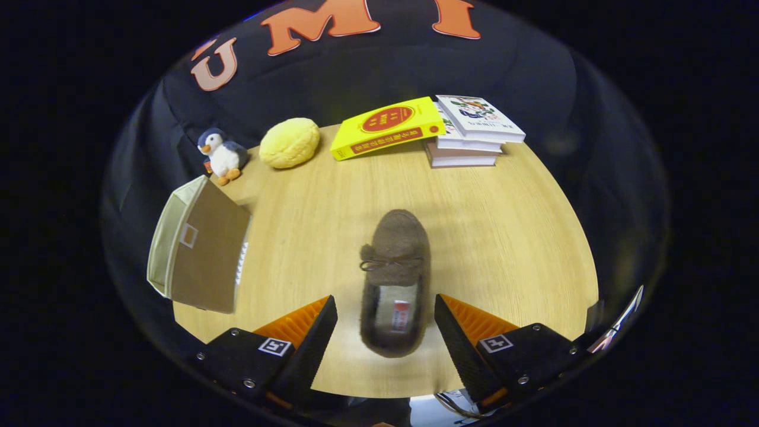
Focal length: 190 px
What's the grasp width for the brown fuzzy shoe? 0.077 metres.
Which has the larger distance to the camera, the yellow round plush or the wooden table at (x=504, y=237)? The yellow round plush.
